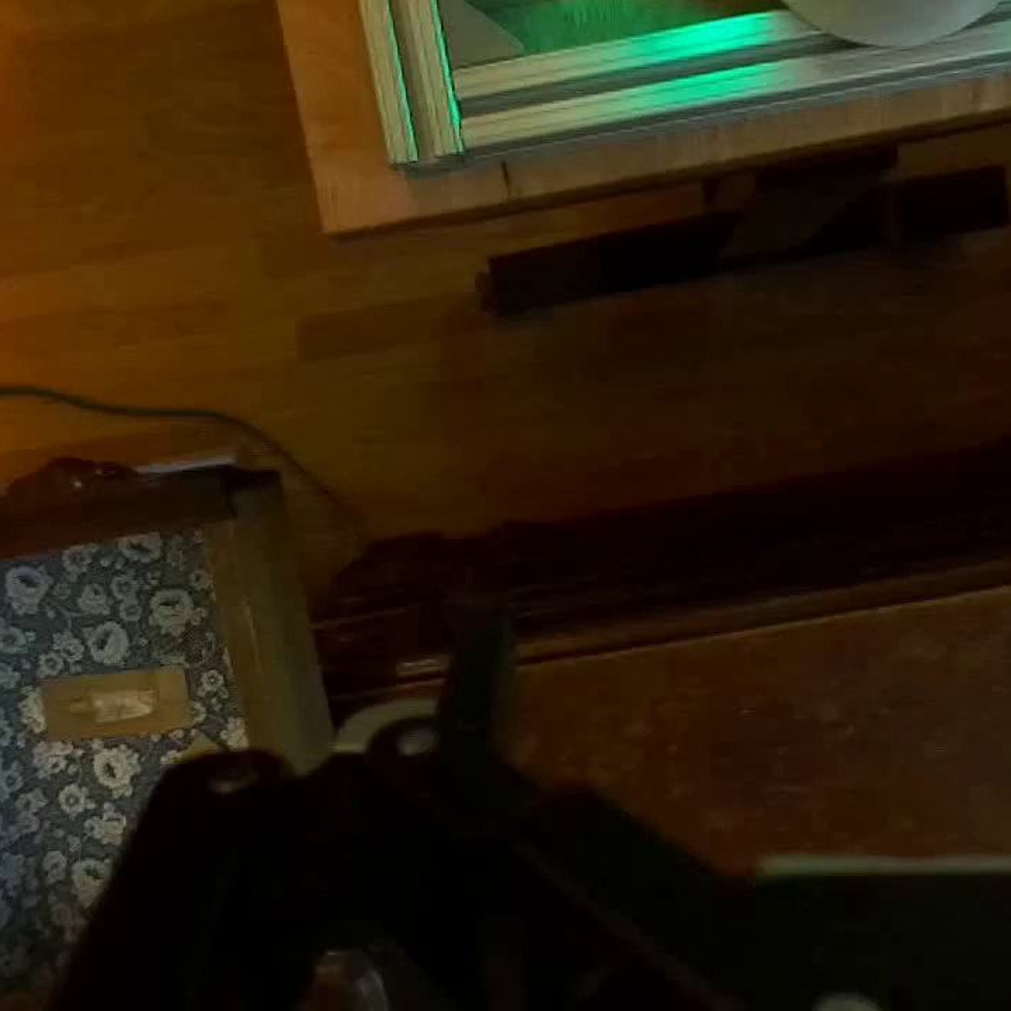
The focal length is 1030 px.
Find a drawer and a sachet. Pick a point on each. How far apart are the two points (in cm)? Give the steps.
Drawer: at (268, 625), depth ≈ 46.1 cm
Sachet: at (114, 702), depth ≈ 51.2 cm
Gap across the image ≈ 10.3 cm
Depth gap = 51.2 - 46.1 = 5.1 cm
Total distance = sqrt(gap across the image^2 + depth gap^2) = sqrt(10.3^2 + 5.1^2) = 11.5 cm
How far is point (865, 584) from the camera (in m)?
0.538
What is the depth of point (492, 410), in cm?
139.4
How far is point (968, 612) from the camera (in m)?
0.522
